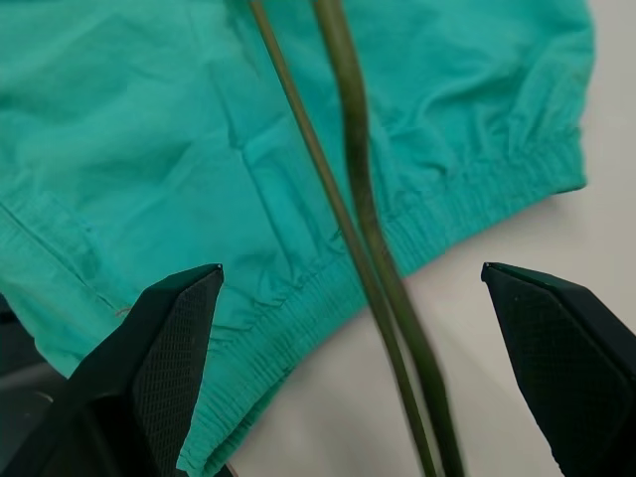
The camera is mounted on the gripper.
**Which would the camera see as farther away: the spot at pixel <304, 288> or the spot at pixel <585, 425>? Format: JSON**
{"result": "spot at pixel <304, 288>"}

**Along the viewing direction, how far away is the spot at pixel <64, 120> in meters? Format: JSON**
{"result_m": 0.166}

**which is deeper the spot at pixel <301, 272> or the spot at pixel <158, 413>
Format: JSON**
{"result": "spot at pixel <301, 272>"}

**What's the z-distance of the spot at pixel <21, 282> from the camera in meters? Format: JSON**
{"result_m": 0.157}

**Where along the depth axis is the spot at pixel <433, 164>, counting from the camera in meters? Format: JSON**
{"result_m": 0.166}

